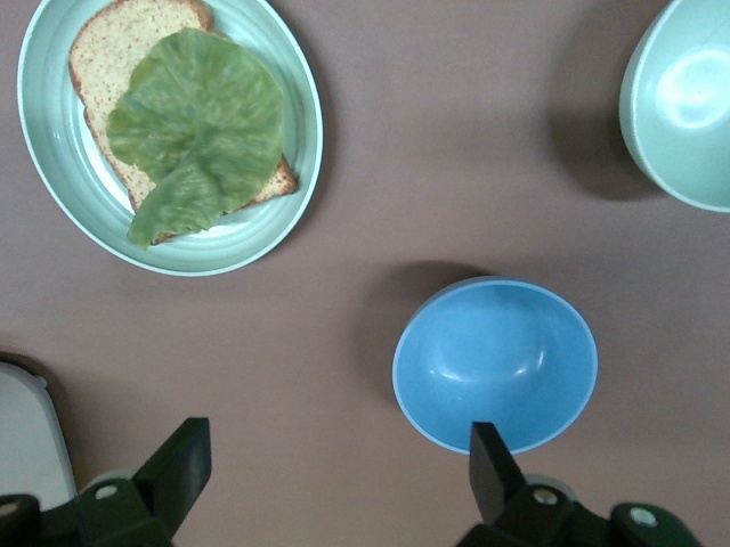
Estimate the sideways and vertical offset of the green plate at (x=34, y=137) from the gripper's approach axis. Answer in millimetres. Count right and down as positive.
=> -212, -144
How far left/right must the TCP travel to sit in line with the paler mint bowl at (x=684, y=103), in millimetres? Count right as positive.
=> +208
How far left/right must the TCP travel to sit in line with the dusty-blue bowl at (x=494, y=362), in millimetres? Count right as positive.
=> +107
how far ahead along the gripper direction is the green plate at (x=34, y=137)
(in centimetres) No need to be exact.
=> 14
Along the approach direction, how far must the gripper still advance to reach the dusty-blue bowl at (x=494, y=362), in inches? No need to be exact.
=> 7
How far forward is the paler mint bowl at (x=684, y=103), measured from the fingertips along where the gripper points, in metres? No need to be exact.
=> 0.13
